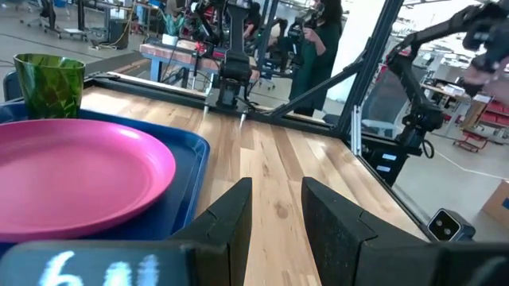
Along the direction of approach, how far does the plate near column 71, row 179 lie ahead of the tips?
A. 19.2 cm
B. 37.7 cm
A. 19.2 cm
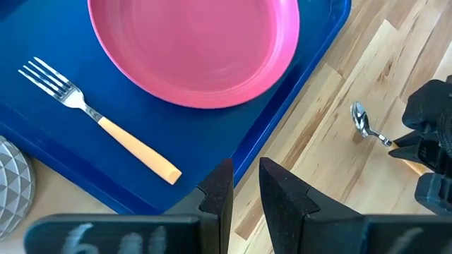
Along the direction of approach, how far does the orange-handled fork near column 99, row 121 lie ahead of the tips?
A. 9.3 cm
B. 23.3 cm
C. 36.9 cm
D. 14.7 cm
D. 14.7 cm
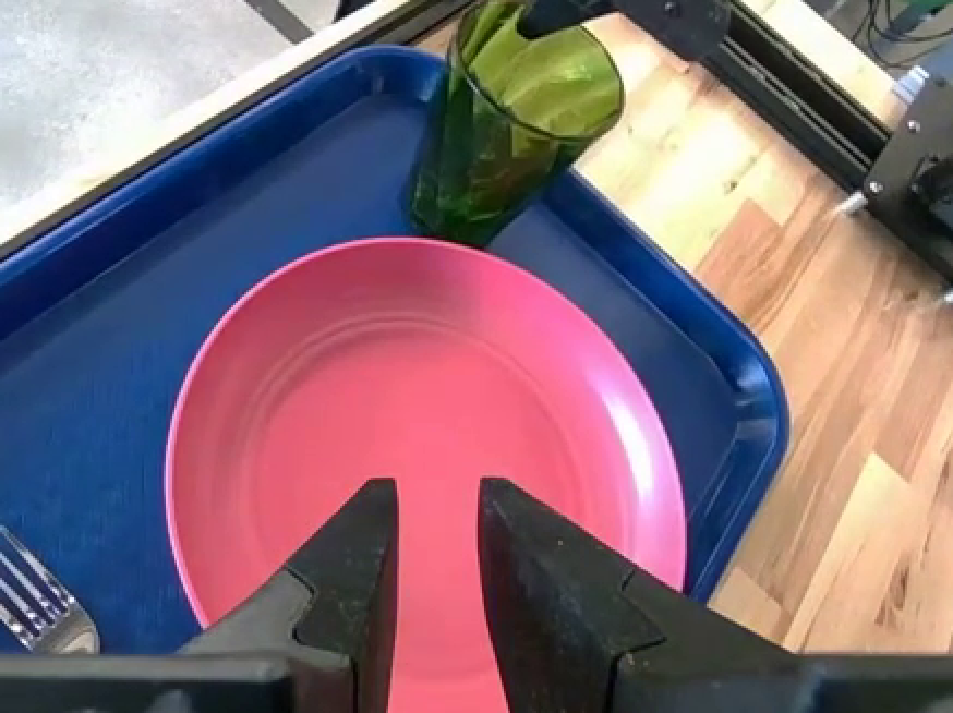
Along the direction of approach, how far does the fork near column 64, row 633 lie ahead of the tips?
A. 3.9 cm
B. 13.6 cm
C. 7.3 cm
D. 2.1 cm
B. 13.6 cm
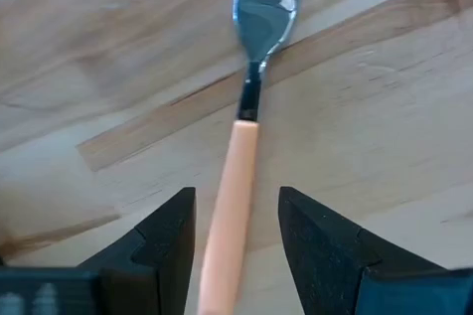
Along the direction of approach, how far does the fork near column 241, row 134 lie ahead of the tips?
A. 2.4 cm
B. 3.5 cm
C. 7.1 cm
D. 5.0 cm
B. 3.5 cm
